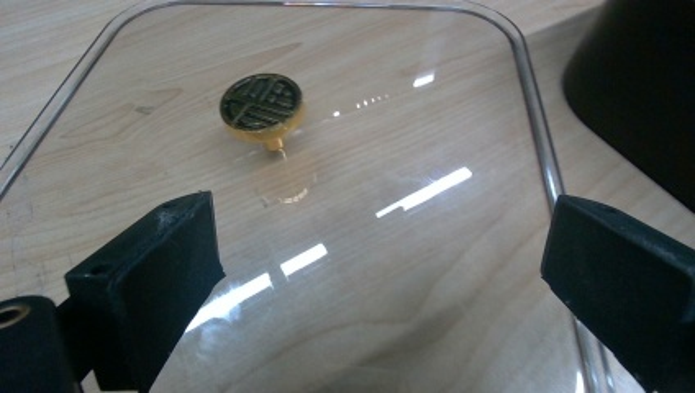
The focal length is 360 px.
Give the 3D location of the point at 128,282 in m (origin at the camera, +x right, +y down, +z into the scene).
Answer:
(-0.035, 0.014, 0.057)

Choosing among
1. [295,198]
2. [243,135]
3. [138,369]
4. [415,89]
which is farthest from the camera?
[415,89]

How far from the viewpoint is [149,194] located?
159 millimetres

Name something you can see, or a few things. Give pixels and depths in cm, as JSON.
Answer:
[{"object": "knob", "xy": [261, 102], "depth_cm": 13.9}, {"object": "lid", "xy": [426, 123], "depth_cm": 17.5}]

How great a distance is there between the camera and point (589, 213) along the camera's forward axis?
7.5 cm

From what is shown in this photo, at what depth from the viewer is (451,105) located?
18.1cm

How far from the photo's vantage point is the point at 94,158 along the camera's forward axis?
0.560 ft

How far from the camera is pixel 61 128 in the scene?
0.596 ft

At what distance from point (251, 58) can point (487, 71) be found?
13.3 cm

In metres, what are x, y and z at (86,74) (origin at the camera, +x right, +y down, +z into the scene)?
(-0.151, -0.071, 0.203)

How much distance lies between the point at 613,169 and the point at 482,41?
101mm

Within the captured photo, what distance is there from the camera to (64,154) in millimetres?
172

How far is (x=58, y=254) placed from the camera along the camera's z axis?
14.5 centimetres

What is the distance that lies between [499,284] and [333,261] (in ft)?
0.208

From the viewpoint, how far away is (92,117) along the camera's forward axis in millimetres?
185

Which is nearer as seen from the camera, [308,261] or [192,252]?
[192,252]

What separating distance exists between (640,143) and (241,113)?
0.551 feet

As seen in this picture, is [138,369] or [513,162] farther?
[513,162]
